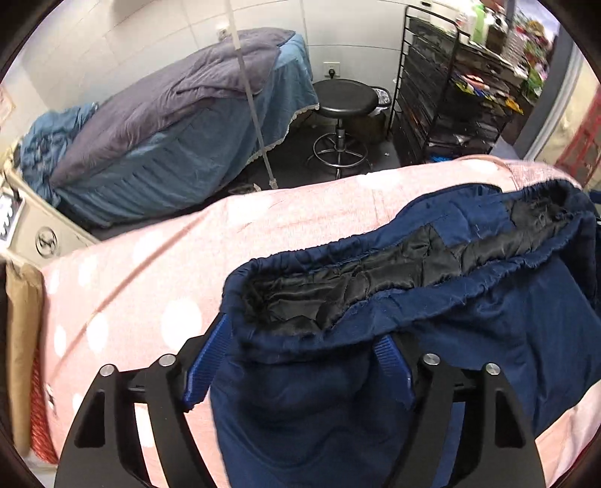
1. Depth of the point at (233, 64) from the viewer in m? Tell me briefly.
Estimated at 0.489 m.
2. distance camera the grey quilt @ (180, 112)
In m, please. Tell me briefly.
About 0.555 m.
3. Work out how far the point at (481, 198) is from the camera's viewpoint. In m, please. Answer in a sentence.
I'd estimate 0.217 m.
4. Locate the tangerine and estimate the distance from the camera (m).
There isn't a tangerine in this view.
